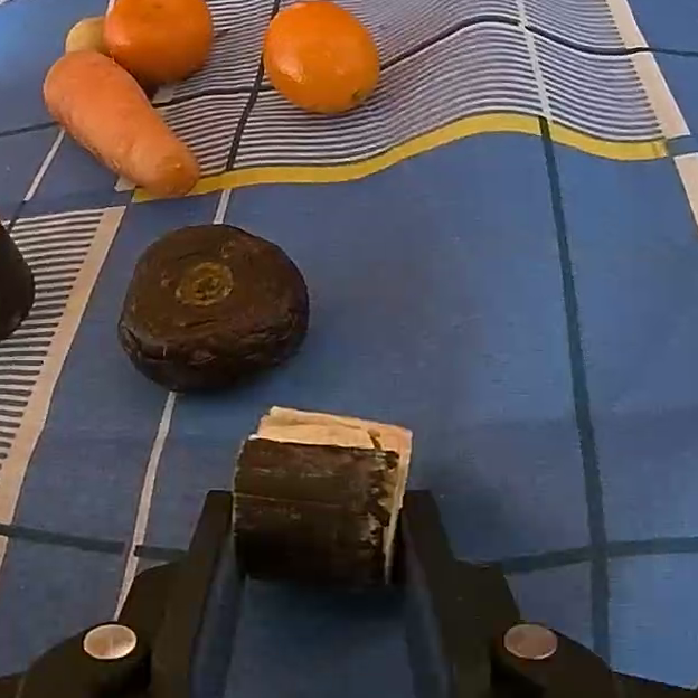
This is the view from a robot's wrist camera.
If the photo were rotated a quarter turn clockwise, would the carrot @ (98, 103) end up nearer the top or bottom?
Answer: Top
If something is placed just left of the orange @ (322, 63) in the picture, is it on the side of the orange @ (322, 63) that faces the dark round fruit @ (217, 300)?
Answer: Yes
As the camera sees it, on which side, right or left, is the orange @ (322, 63) free to be touched without a sideways swipe also catching the carrot @ (98, 103)?
Answer: Right
